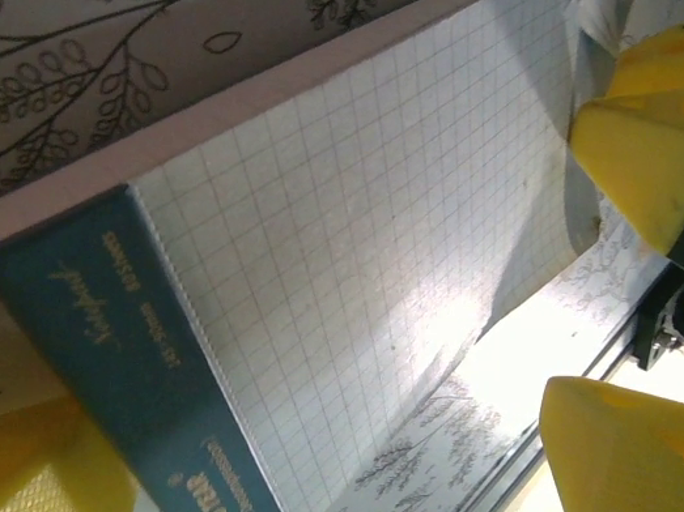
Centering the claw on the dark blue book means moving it 1.3 in left and 1.5 in up.
